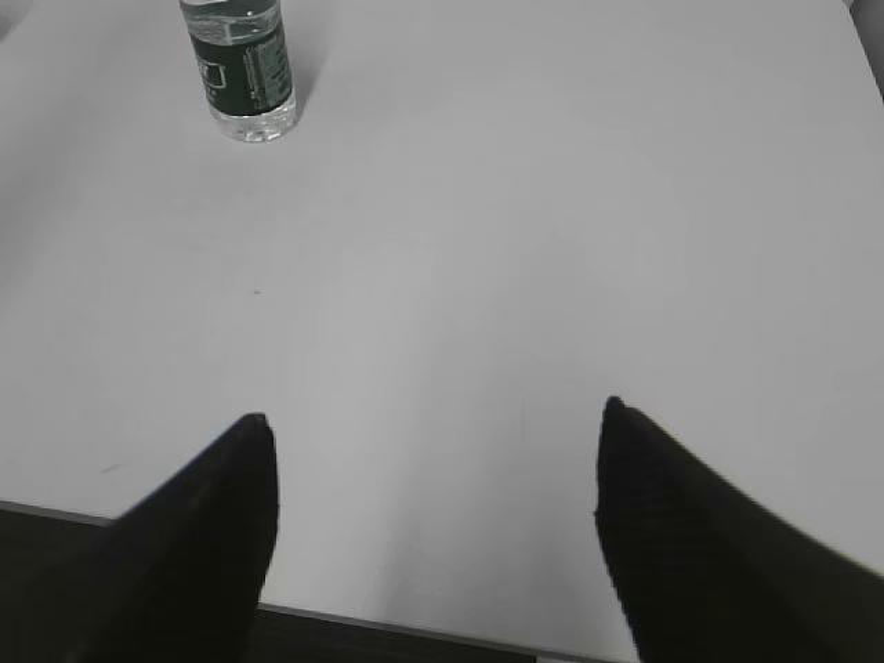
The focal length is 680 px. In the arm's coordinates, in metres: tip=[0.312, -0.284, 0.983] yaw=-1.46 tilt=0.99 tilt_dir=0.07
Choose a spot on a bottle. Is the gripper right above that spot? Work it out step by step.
Bottle: at (238, 35)
Going straight down, the gripper lands at: (400, 625)
Offset right in the image ~ -0.102 m
Offset up in the image ~ 0.303 m
Image right, in the arm's axes = (cos(yaw), sin(yaw)) = (cos(-1.46), sin(-1.46)) = (0.111, -0.994)
Image up, in the arm's axes = (-sin(yaw), cos(yaw)) = (0.994, 0.111)
Move = offset right * image right + offset up * image up = -0.102 * (0.111, -0.994) + 0.303 * (0.994, 0.111) = (0.290, 0.135) m
New position = tip + move = (0.312, -0.284) + (0.290, 0.135) = (0.602, -0.149) m
Length of the move = sqrt(0.290**2 + 0.135**2) = 0.320 m
Lined up (within 0.02 m)? 0.320 >= 0.02, so no
